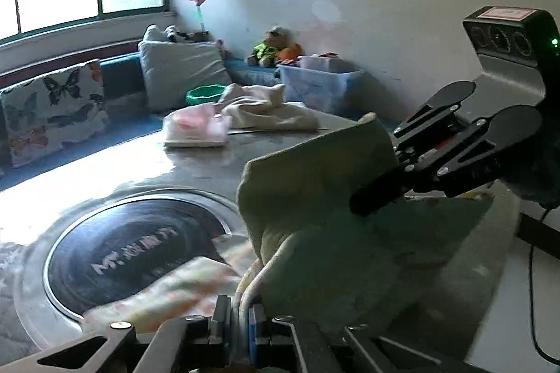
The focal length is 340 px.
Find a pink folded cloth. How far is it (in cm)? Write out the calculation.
Location: (196, 125)
Edges: (163, 125), (229, 125)
Apparent size = 229 - 163 = 66 px
Actual size: about 13.2 cm
Depth = focal length * actual size / apparent size = 340 * 13.2 / 66 = 68.0 cm
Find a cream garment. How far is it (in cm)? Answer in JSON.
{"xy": [269, 114], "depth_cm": 74.9}
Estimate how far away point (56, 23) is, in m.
2.162
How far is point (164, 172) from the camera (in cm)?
56.3
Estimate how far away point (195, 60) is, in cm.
209.5
